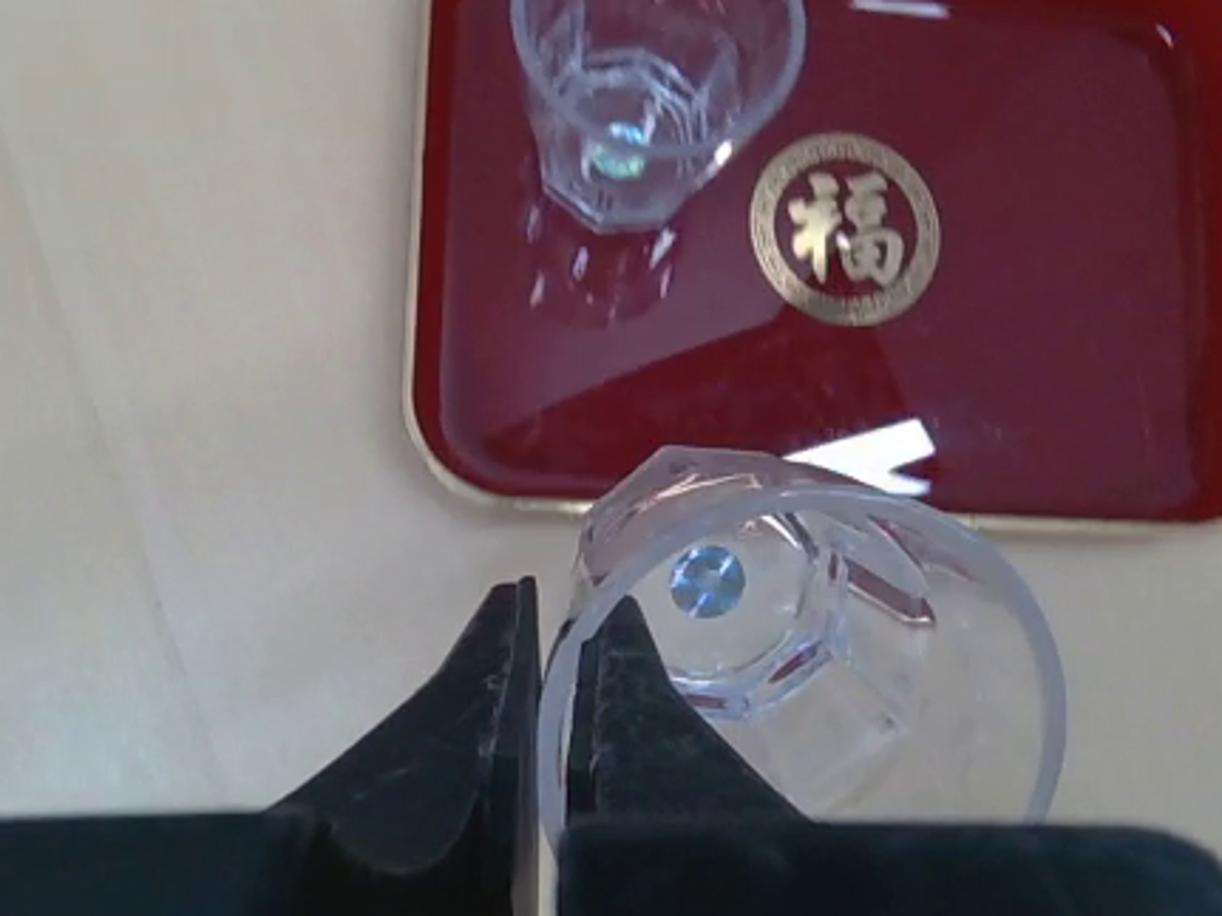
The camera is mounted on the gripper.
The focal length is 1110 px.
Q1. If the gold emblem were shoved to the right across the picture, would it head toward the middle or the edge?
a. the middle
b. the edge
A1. b

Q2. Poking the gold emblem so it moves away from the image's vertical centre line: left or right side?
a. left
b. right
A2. a

